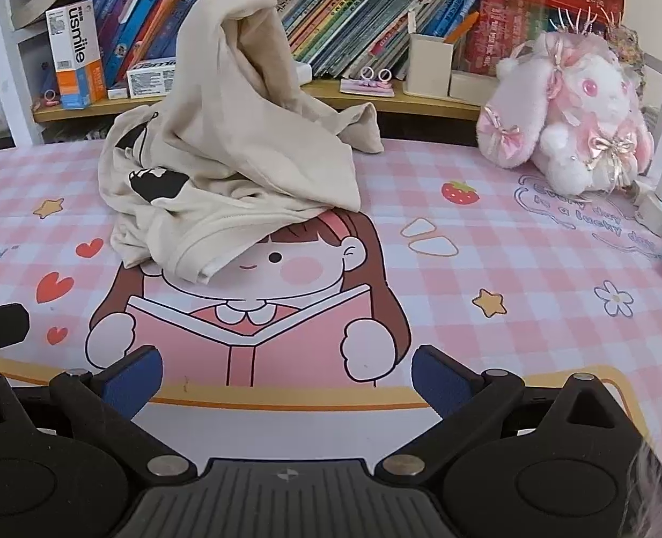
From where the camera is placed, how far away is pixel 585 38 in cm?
33.2

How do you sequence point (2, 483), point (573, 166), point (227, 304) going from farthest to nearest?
point (573, 166)
point (227, 304)
point (2, 483)

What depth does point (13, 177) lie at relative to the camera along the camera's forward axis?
368mm

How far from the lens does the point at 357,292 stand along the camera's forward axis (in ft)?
0.869

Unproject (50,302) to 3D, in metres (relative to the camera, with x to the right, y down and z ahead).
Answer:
(-0.199, 0.026, 0.238)

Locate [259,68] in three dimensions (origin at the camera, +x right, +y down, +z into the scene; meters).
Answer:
(-0.056, -0.169, 0.306)

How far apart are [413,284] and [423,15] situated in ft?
1.215

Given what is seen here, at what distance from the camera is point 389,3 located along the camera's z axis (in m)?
0.422

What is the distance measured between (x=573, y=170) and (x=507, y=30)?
0.213 meters

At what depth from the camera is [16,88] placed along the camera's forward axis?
1.250ft

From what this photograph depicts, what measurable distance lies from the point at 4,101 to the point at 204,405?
0.525 meters

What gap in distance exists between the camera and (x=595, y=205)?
1.232ft

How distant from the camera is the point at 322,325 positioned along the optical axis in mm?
244

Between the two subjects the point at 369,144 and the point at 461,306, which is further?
the point at 369,144

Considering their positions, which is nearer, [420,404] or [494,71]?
[420,404]

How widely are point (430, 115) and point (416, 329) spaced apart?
311mm

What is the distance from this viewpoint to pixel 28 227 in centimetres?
29.9

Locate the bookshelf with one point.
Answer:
(352, 98)
